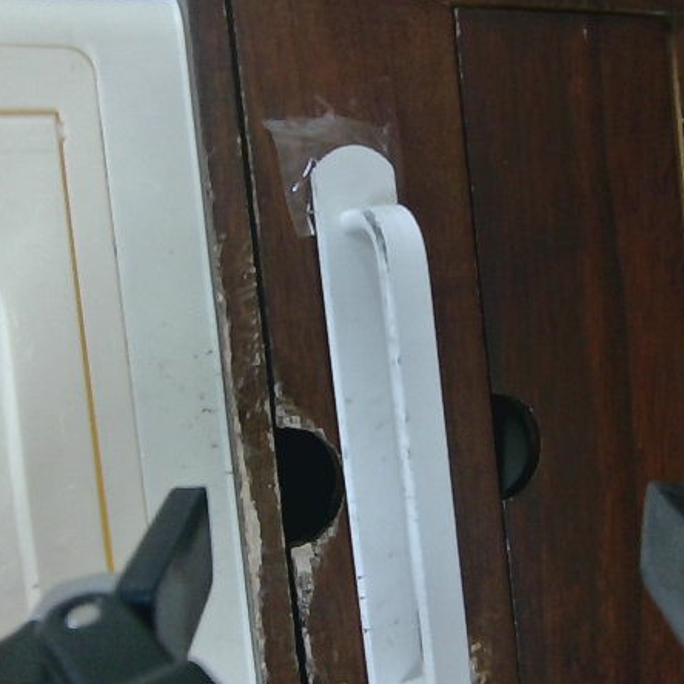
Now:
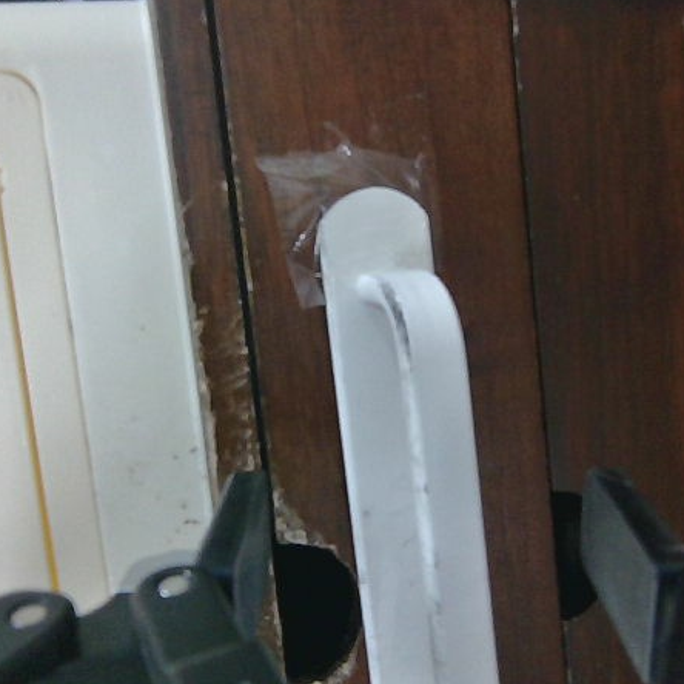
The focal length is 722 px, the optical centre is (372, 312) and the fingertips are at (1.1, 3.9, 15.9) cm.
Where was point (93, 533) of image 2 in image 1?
[129, 415]
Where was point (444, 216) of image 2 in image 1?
[405, 171]
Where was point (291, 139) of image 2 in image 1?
[290, 107]
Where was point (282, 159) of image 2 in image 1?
[283, 122]
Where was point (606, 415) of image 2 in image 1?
[532, 334]
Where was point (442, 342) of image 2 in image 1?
[412, 252]
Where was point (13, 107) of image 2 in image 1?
[74, 74]
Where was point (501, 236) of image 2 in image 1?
[449, 189]
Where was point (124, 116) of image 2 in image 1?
[160, 85]
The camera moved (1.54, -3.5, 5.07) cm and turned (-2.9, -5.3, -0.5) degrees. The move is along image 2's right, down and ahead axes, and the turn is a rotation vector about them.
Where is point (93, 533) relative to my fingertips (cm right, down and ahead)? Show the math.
Match in image 1: (129, 415)
Lens distortion: small
Without the rotation = (129, 415) rotated by (2.9, 5.3, 0.5) degrees = (202, 374)
Parallax in y = 374 − 533 = -159 px
Pixels from centre = 374 − 312 = 62 px
Depth = (focal length × move down − pixels from centre × move ahead) ÷ parallax = (722 × (-3.5) − 62 × 5.07) ÷ (-159) = (-2527 − 314.34) ÷ (-159) = -2841.34 ÷ (-159) = 17.9 cm
Right of the camera = (x − centre x) × depth ÷ focal length = (93 − 372) × 17.9 ÷ 722 = -6.9 cm
Down from the camera = (y − centre y) × depth ÷ focal length = (533 − 312) × 17.9 ÷ 722 = 5.5 cm
Offset = (right, down, depth) − fingertips = (-6.9, 5.5, 17.9) − (1.1, 3.9, 15.9) = (-8.0, 1.6, 2.0) cm
Between the fingers? no
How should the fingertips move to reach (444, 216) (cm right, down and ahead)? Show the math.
Match in image 1: (405, 171)
Lens distortion: small
Without the rotation = (405, 171) rotated by (2.9, 5.3, 0.5) degrees = (475, 132)
Parallax in y = 132 − 216 = -84 px
Pixels from centre = 132 − 312 = -180 px
Depth = (focal length × move down − pixels from centre × move ahead) ÷ parallax = (722 × (-3.5) − (-180) × 5.07) ÷ (-84) = (-2527 − (-912.6)) ÷ (-84) = -1614.4 ÷ (-84) = 19.2 cm
Right of the camera = (x − centre x) × depth ÷ focal length = (444 − 372) × 19.2 ÷ 722 = 1.9 cm
Down from the camera = (y − centre y) × depth ÷ focal length = (216 − 312) × 19.2 ÷ 722 = -2.6 cm
Offset = (right, down, depth) − fingertips = (1.9, -2.6, 19.2) − (1.1, 3.9, 15.9) = (0.8, -6.5, 3.3) cm
Between the fingers? no
